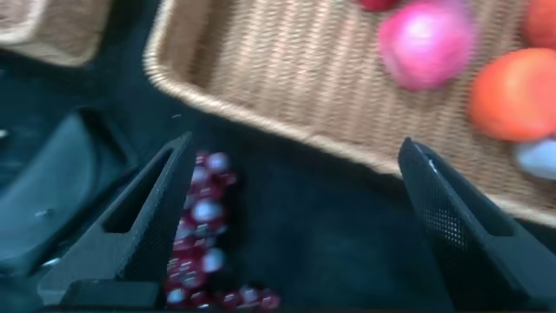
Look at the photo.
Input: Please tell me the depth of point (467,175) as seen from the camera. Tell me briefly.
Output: 27.2cm, roughly.
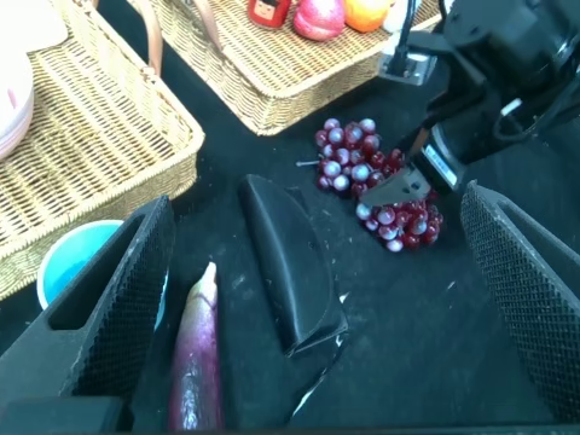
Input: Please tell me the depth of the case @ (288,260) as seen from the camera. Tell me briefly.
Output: 36.2cm, roughly.
